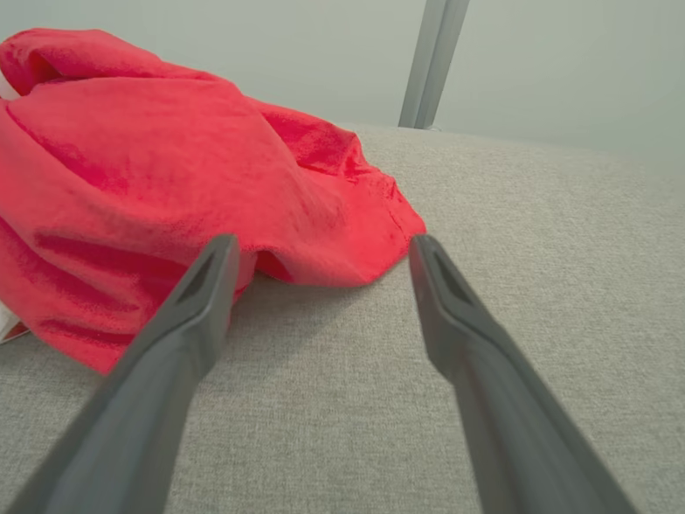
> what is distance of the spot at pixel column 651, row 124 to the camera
I'd say 0.831 m.
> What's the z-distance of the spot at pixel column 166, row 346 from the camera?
Roughly 0.073 m.
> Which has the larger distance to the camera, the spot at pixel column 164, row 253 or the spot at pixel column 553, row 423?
Looks like the spot at pixel column 164, row 253.
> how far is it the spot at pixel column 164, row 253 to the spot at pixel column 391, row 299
The distance is about 0.140 m.
